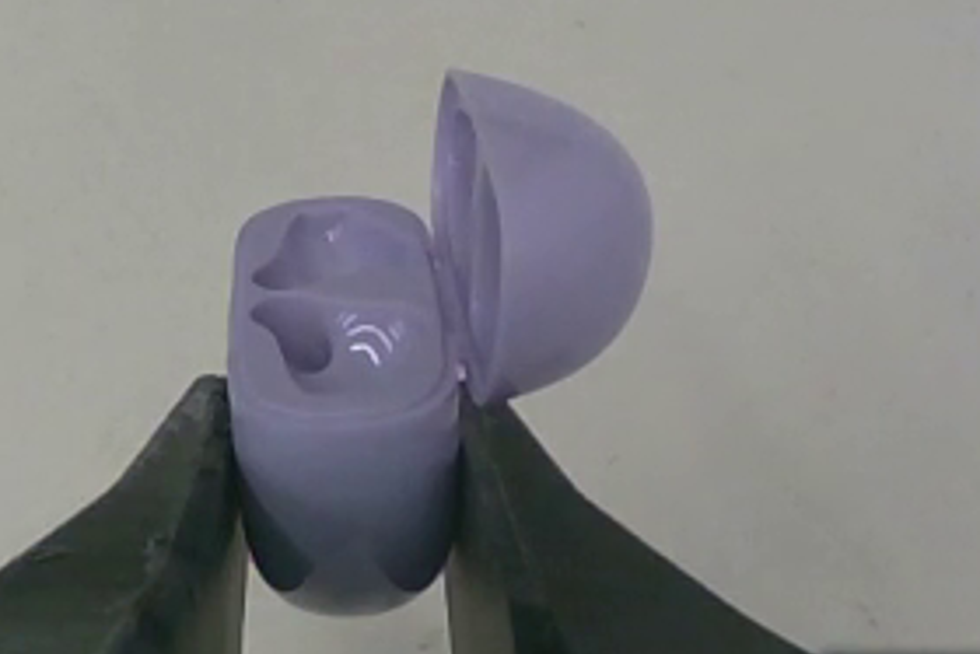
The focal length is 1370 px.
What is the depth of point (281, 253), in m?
0.134
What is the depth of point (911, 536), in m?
0.279
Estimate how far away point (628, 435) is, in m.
0.295
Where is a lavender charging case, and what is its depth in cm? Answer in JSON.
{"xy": [372, 313], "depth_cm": 12.4}
